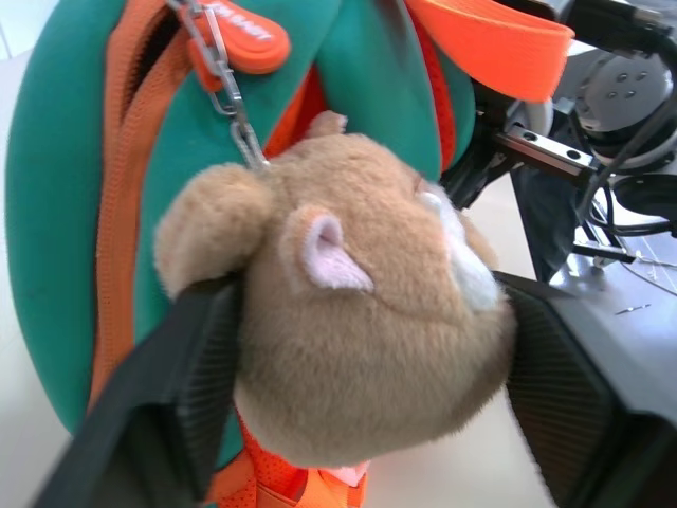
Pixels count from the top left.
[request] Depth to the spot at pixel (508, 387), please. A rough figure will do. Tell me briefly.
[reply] The z-distance from the camera to the spot at pixel (508, 387) is 89 mm.
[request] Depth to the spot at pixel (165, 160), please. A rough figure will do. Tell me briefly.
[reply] The z-distance from the camera to the spot at pixel (165, 160) is 103 mm.
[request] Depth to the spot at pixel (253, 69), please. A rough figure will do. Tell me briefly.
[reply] The z-distance from the camera to the spot at pixel (253, 69) is 99 mm.
